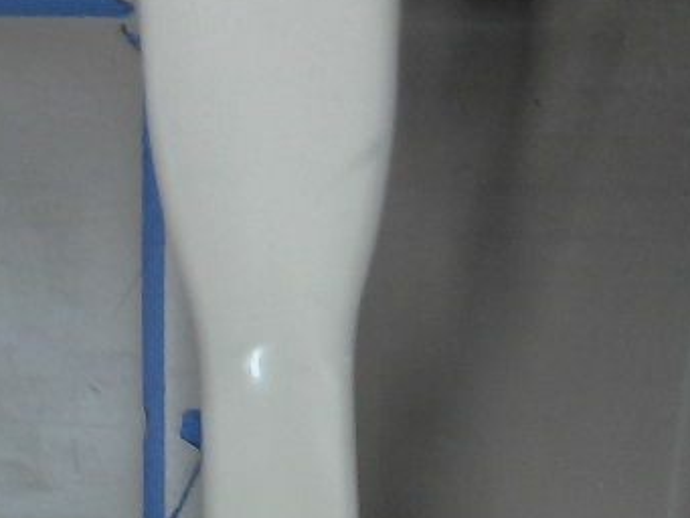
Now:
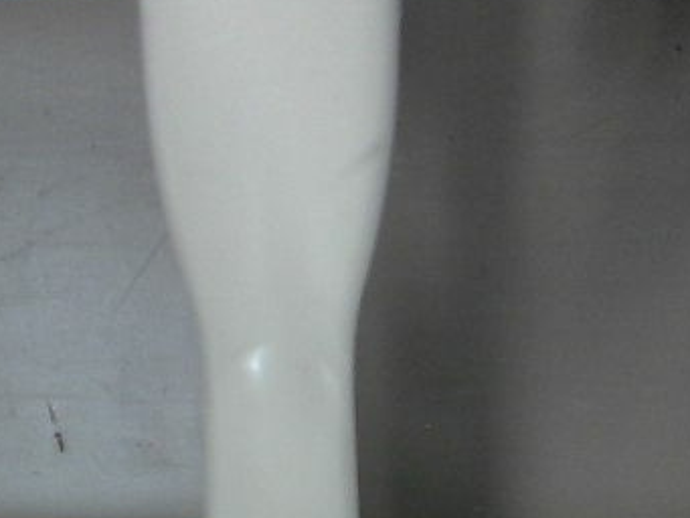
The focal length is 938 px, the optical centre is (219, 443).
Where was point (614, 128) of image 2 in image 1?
[477, 175]
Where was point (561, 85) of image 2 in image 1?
[427, 132]
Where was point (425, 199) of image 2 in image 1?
hidden
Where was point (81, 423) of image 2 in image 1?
out of view
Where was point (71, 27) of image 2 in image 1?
out of view
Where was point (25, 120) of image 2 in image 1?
out of view
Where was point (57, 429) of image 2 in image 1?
out of view
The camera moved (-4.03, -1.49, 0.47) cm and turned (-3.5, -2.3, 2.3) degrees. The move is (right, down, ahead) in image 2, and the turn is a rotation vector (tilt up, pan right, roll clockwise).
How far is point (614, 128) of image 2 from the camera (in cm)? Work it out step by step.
Match in image 1: (477, 175)
Lens distortion: small
Corrected for the turn = (477, 175) rotated by (3.5, 2.3, -2.3) degrees = (511, 97)
Disparity in x = 511 - 614 = -103 px
Pixels from centre = 511 - 219 = 292 px
Depth = (focal length · move right - pixels from centre · move ahead) / disparity = (938 · (-4.03) - 292 · 0.47) / (-103) = (-3780.14 - 137.24) / (-103) = -3917.38 / (-103) = 38.0 cm
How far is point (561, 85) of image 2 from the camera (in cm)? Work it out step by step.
Match in image 1: (427, 132)
Lens distortion: small
Corrected for the turn = (427, 132) rotated by (3.5, 2.3, -2.3) degrees = (458, 54)
Disparity in x = 458 - 561 = -103 px
Pixels from centre = 458 - 219 = 239 px
Depth = (focal length · move right - pixels from centre · move ahead) / disparity = (938 · (-4.03) - 239 · 0.47) / (-103) = (-3780.14 - 112.33) / (-103) = -3892.47 / (-103) = 37.8 cm
